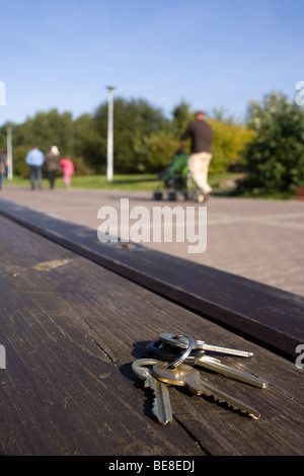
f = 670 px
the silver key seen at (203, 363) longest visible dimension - 6.8 cm
